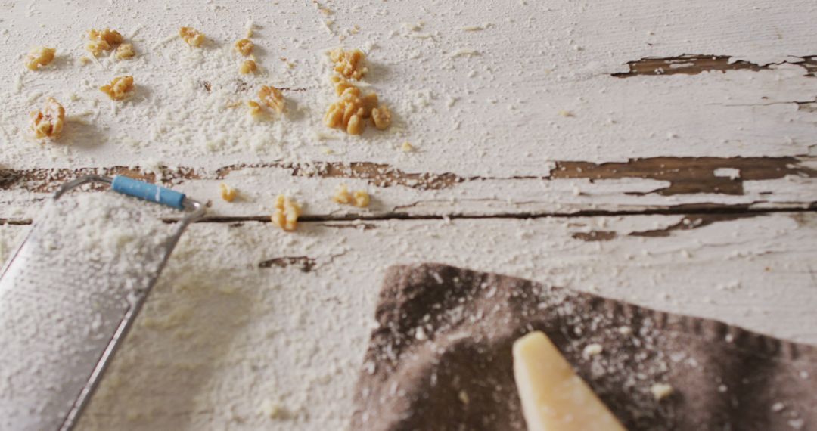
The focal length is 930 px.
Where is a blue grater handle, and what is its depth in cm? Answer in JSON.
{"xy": [148, 192], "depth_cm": 35.7}
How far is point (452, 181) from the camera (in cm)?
38.1
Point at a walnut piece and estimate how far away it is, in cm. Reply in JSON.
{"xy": [350, 109], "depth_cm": 39.4}
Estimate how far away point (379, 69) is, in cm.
42.2
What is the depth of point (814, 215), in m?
0.364
